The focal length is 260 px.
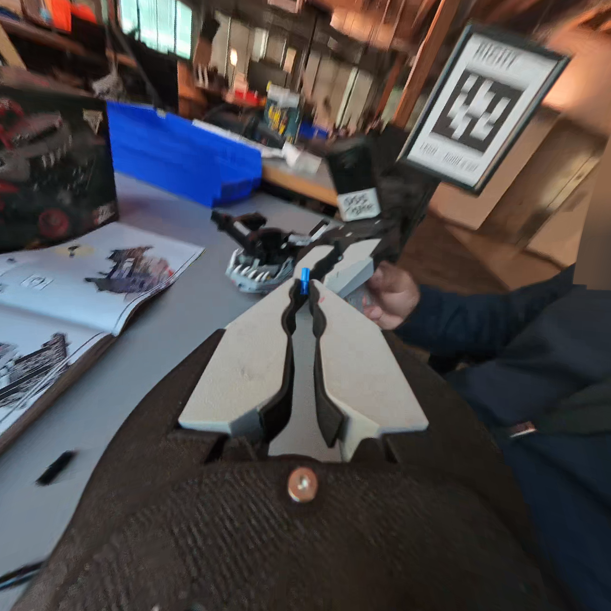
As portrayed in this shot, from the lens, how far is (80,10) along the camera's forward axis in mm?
3339

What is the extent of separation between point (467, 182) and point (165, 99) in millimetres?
919

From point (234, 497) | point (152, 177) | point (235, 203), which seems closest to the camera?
point (234, 497)

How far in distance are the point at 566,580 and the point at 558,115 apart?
6377mm

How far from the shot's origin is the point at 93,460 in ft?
0.489

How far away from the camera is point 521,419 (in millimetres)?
204

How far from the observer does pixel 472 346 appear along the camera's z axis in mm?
341

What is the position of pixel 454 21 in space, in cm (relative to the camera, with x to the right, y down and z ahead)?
(202.1, -383.8, 346.8)

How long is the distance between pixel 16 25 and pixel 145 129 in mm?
1867

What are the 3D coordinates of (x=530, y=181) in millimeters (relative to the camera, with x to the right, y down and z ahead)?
(4056, -2233, 4618)

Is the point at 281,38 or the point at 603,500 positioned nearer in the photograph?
the point at 603,500

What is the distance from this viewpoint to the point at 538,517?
0.518ft

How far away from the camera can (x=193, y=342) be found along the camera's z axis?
237 mm

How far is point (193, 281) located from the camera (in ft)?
1.015

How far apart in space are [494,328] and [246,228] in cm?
33.4

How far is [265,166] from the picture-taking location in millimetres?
654

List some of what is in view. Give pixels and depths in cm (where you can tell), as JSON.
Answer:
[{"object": "instruction booklet", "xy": [99, 281], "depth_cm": 24.3}, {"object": "blue pin", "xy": [304, 276]}]

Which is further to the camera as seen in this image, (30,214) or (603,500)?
(30,214)
